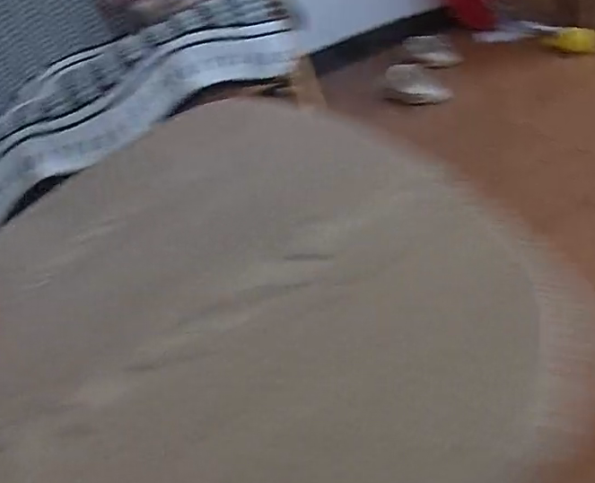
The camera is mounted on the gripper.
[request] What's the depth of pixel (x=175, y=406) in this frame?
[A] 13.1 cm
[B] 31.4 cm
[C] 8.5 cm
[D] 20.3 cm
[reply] [D] 20.3 cm
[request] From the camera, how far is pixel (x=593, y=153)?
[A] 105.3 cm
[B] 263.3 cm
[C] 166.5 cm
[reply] [A] 105.3 cm
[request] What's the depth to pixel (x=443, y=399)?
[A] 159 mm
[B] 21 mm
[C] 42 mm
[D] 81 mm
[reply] [A] 159 mm
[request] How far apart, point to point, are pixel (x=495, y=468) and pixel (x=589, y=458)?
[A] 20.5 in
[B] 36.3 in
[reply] [A] 20.5 in
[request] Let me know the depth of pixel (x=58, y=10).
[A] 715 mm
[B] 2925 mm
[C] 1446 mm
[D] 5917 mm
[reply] [C] 1446 mm
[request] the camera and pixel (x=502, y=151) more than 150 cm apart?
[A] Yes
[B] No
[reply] [B] No
